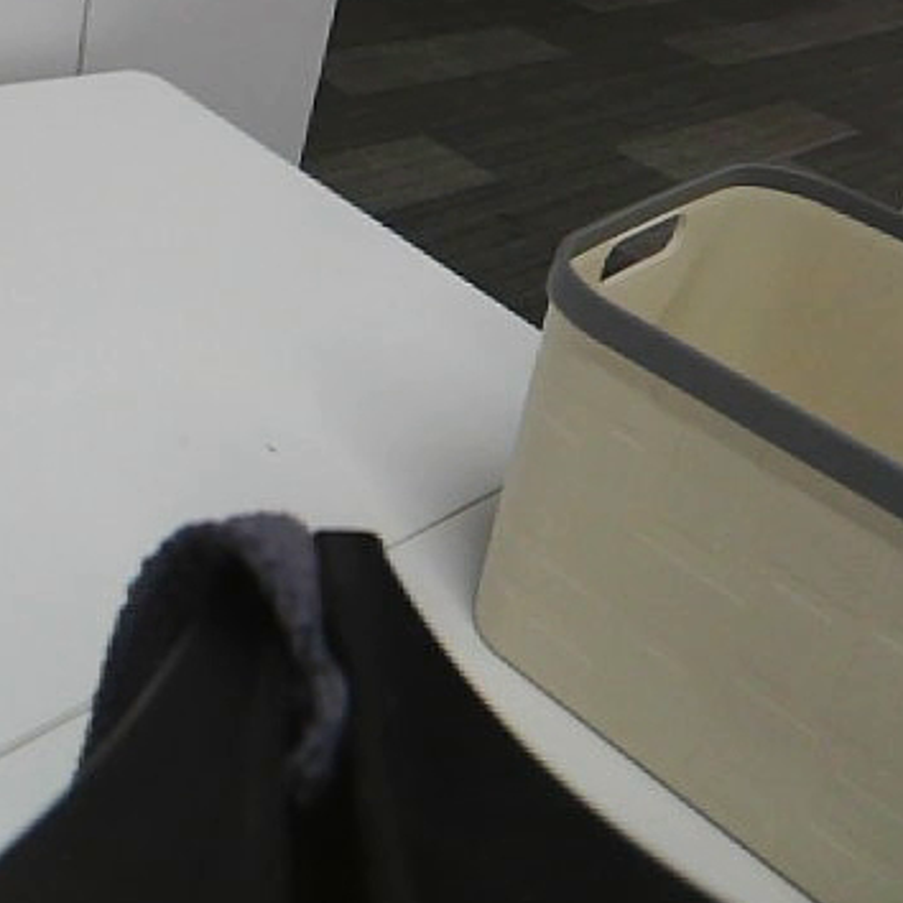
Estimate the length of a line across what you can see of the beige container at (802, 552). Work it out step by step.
True size ~ 35.5 cm
Edge pixels: (797, 174), (797, 883)
Apparent size = 883 - 174 = 709 px
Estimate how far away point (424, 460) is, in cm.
76.1
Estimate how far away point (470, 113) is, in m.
3.22
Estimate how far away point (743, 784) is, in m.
0.55
